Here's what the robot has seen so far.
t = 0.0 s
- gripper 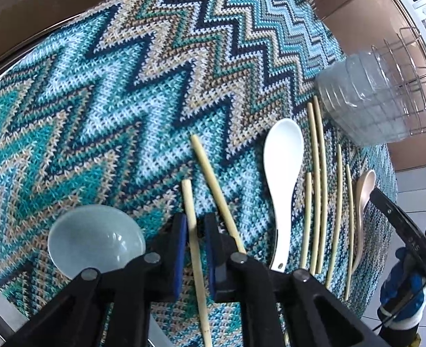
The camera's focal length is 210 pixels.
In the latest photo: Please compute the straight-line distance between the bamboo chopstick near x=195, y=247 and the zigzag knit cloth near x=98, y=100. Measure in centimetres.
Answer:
10.6 centimeters
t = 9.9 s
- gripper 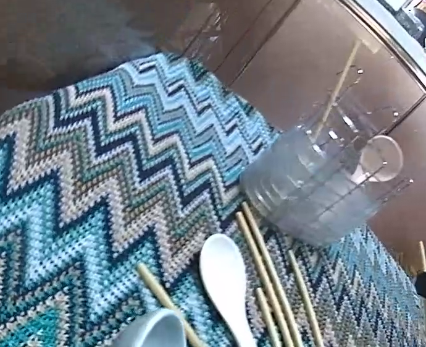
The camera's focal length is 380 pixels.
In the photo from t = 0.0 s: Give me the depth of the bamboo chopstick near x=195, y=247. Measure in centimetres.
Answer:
12.0 centimeters
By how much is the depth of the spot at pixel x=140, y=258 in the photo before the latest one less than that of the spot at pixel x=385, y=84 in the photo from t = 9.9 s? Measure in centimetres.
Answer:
96.4 centimeters
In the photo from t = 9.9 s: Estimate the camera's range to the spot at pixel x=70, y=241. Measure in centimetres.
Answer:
21.0 centimeters
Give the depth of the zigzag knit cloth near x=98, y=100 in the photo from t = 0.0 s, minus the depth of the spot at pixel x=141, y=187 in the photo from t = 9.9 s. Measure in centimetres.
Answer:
-18.6 centimeters
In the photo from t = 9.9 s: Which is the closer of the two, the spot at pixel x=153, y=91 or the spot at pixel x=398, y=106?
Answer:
The spot at pixel x=153, y=91
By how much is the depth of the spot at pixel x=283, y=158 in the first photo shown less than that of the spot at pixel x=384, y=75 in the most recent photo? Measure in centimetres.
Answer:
87.8 centimeters
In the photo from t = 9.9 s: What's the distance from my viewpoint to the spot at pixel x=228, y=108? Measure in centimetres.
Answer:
51.4 centimeters
